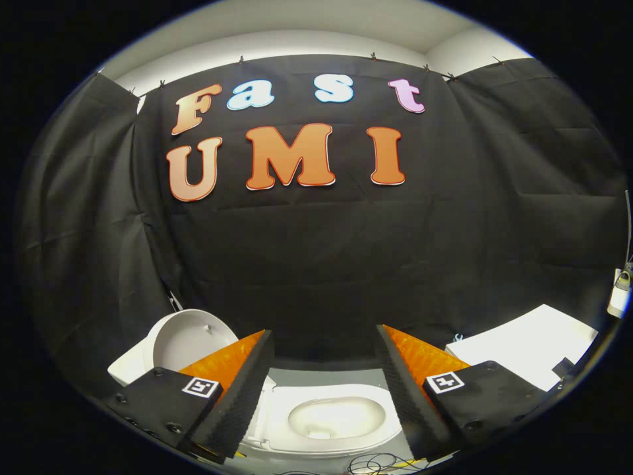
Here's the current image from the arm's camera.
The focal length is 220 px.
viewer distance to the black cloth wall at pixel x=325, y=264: 1007 millimeters
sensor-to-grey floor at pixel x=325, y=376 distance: 1159 millimeters
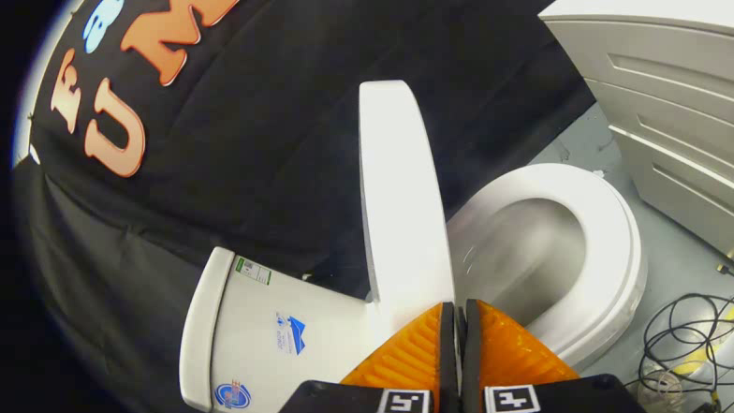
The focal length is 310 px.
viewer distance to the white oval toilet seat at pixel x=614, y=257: 240 millimeters
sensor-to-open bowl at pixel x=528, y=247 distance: 462 millimeters
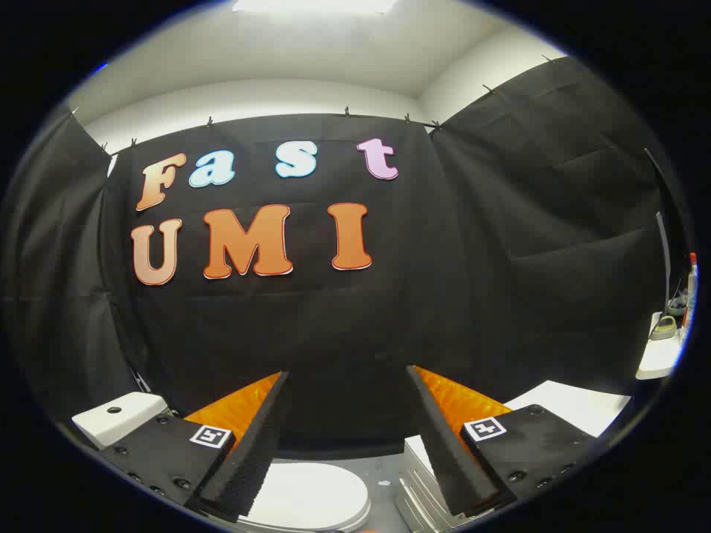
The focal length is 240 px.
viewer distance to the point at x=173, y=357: 864 millimeters
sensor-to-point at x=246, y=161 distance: 1067 millimeters
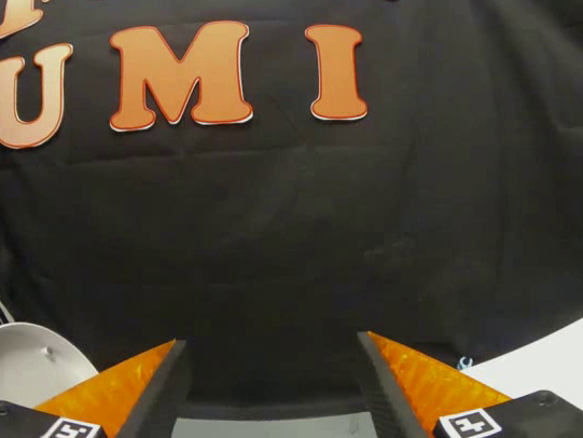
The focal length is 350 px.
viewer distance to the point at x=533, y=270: 985 millimeters
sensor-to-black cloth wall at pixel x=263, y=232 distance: 1011 millimeters
